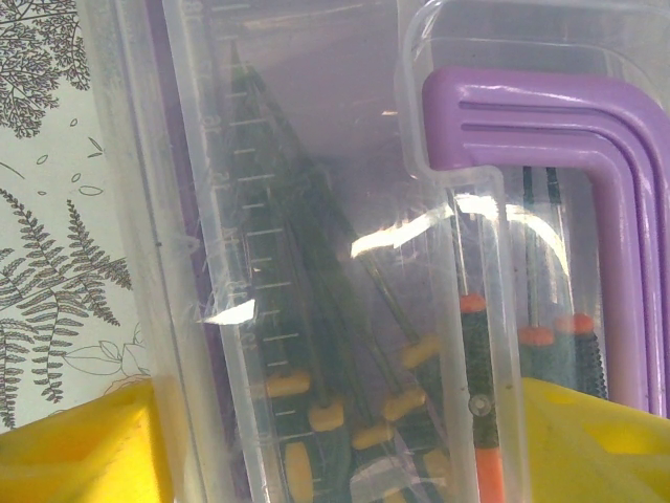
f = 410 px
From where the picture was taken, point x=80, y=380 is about 7.5 inches away.
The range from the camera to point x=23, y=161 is 7.1 inches.
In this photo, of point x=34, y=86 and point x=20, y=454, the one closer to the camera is point x=20, y=454.
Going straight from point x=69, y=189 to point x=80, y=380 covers 3.5 inches.
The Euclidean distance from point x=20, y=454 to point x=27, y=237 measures 5.9 inches.
